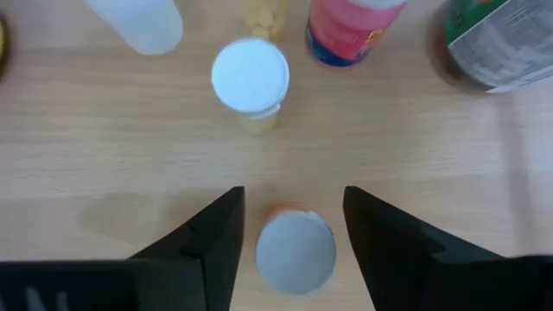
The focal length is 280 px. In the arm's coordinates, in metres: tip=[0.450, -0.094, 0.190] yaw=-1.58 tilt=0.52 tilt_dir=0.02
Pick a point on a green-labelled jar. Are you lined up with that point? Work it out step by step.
Green-labelled jar: pixel (497, 43)
Where the gripper would land: (301, 202)
Error right in the image ≈ 0.085 m
Error up in the image ≈ 0.069 m
Image right, in the arm's axes = (cos(yaw), sin(yaw)) = (cos(-1.58), sin(-1.58)) = (-0.009, -1.000)
Image up, in the arm's axes = (-sin(yaw), cos(yaw)) = (1.000, -0.009)
Move = error right × image right + error up × image up = 0.085 × (-0.009, -1.000) + 0.069 × (1.000, -0.009) = (0.068, -0.086) m
Goal = tip + move = (0.450, -0.094) + (0.068, -0.086) = (0.518, -0.180) m
Distance to move = √(0.068² + (-0.086)²) = 0.110 m
Lined up (within 0.02 m)? 0.110 ≥ 0.02, so no
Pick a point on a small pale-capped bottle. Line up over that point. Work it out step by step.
Small pale-capped bottle: pixel (295, 253)
Where the gripper would land: (301, 202)
Error right in the image ≈ -0.004 m
Error up in the image ≈ -0.016 m
Image right, in the arm's axes = (cos(yaw), sin(yaw)) = (cos(-1.58), sin(-1.58)) = (-0.009, -1.000)
Image up, in the arm's axes = (-sin(yaw), cos(yaw)) = (1.000, -0.009)
Move = error right × image right + error up × image up = -0.004 × (-0.009, -1.000) + (-0.016) × (1.000, -0.009) = (-0.016, 0.004) m
Goal = tip + move = (0.450, -0.094) + (-0.016, 0.004) = (0.434, -0.090) m
Distance to move = √((-0.016)² + 0.004²) = 0.016 m
Lined up before moving (within 0.02 m)? 0.016 < 0.02, so yes
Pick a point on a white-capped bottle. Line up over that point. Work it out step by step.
White-capped bottle: pixel (251, 76)
Where the gripper would land: (301, 202)
Error right in the image ≈ -0.018 m
Error up in the image ≈ 0.042 m
Image right, in the arm's axes = (cos(yaw), sin(yaw)) = (cos(-1.58), sin(-1.58)) = (-0.009, -1.000)
Image up, in the arm's axes = (-sin(yaw), cos(yaw)) = (1.000, -0.009)
Move = error right × image right + error up × image up = -0.018 × (-0.009, -1.000) + 0.042 × (1.000, -0.009) = (0.042, 0.018) m
Goal = tip + move = (0.450, -0.094) + (0.042, 0.018) = (0.492, -0.076) m
Distance to move = √(0.042² + 0.018²) = 0.046 m
Lined up before moving (within 0.02 m)? 0.046 ≥ 0.02, so no
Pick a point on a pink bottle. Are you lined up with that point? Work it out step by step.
Pink bottle: pixel (350, 30)
Where the gripper would land: (301, 202)
Error right in the image ≈ 0.020 m
Error up in the image ≈ 0.071 m
Image right, in the arm's axes = (cos(yaw), sin(yaw)) = (cos(-1.58), sin(-1.58)) = (-0.009, -1.000)
Image up, in the arm's axes = (-sin(yaw), cos(yaw)) = (1.000, -0.009)
Move = error right × image right + error up × image up = 0.020 × (-0.009, -1.000) + 0.071 × (1.000, -0.009) = (0.071, -0.021) m
Goal = tip + move = (0.450, -0.094) + (0.071, -0.021) = (0.521, -0.115) m
Distance to move = √(0.071² + (-0.021)²) = 0.074 m
Lined up (within 0.02 m)? 0.074 ≥ 0.02, so no
